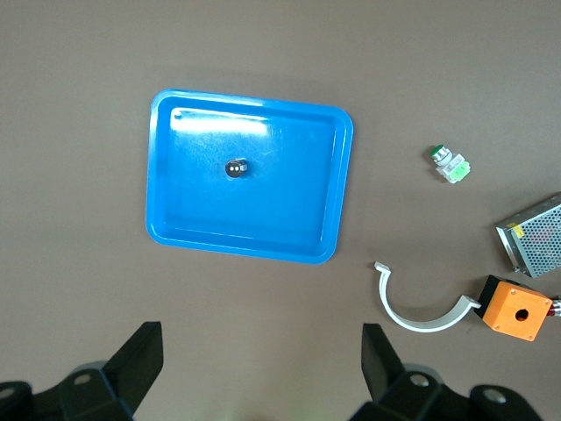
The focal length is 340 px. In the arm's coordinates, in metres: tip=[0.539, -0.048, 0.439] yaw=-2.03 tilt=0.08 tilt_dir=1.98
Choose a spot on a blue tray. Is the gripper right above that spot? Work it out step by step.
Blue tray: pixel (277, 210)
Going straight down, the gripper lands at: (290, 212)
Gap right in the image ≈ -0.024 m
Gap up in the image ≈ 0.003 m
Image right, in the arm's axes = (cos(yaw), sin(yaw)) = (cos(-2.03), sin(-2.03)) = (-0.443, -0.896)
Image up, in the arm's axes = (-sin(yaw), cos(yaw)) = (0.896, -0.443)
Move = gap right * image right + gap up * image up = -0.024 * (-0.443, -0.896) + 0.003 * (0.896, -0.443) = (0.013, 0.020) m
Target = tip + move = (0.539, -0.048) + (0.013, 0.020) = (0.552, -0.028) m
Distance to move = sqrt(0.013^2 + 0.020^2) = 0.024 m
Lined up (within 0.02 m)? 0.024 >= 0.02, so no
